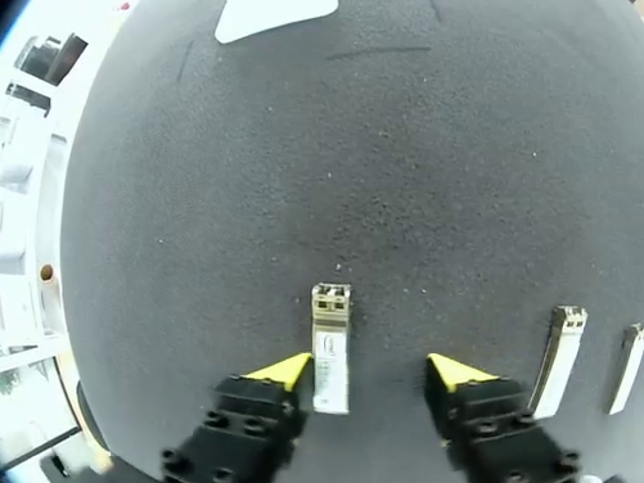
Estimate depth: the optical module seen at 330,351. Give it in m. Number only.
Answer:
0.101
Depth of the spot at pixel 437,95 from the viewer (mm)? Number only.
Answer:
103
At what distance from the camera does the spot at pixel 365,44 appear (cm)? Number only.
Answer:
11.3
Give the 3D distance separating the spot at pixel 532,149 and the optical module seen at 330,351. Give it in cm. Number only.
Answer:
12.8
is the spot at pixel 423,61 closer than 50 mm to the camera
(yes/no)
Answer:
no
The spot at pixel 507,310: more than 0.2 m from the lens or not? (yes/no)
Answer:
no
